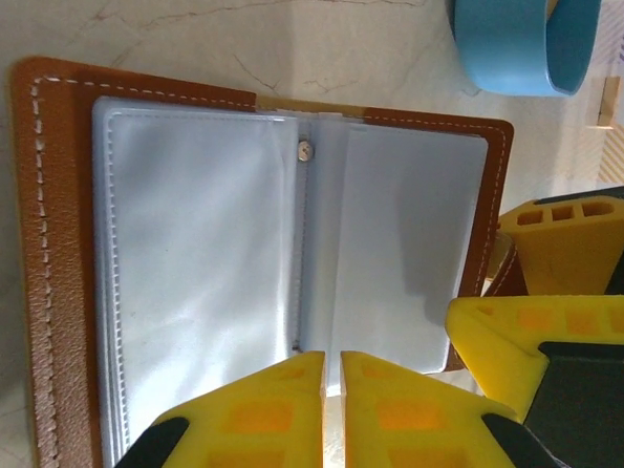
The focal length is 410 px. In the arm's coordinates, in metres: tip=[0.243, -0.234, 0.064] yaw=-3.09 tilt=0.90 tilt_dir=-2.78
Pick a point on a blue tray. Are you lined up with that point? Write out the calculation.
Blue tray: pixel (516, 52)
Going straight down, the gripper lands at: (232, 325)
Offset right in the picture ~ 0.135 m
Offset up in the picture ~ 0.085 m
Picture right, in the arm's axes = (cos(yaw), sin(yaw)) = (cos(-3.09), sin(-3.09)) = (-0.999, -0.052)
Picture up, in the arm's axes = (-sin(yaw), cos(yaw)) = (0.052, -0.999)
Move = offset right * picture right + offset up * picture up = 0.135 * (-0.999, -0.052) + 0.085 * (0.052, -0.999) = (-0.130, -0.092) m
Target = tip + move = (0.243, -0.234) + (-0.130, -0.092) = (0.113, -0.326) m
Distance to move = sqrt((-0.130)**2 + (-0.092)**2) = 0.159 m
Lined up (within 0.02 m)? 0.159 >= 0.02, so no
